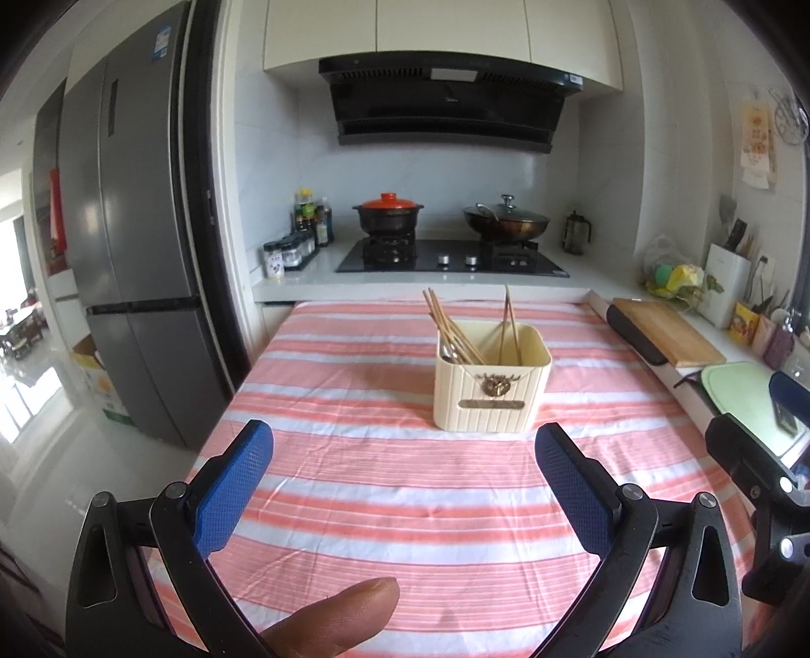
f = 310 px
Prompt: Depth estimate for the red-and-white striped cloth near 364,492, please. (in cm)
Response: The camera is 36cm from the red-and-white striped cloth near 364,492.

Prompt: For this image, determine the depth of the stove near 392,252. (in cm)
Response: It's about 103cm away.

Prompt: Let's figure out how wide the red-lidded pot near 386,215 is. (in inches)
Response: Close to 8in.

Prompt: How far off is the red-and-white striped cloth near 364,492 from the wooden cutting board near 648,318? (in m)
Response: I'd say 0.75m.

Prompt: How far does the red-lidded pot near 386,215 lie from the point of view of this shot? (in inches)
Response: Depth: 38in.

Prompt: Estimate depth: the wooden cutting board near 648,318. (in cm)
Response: 60cm, roughly.

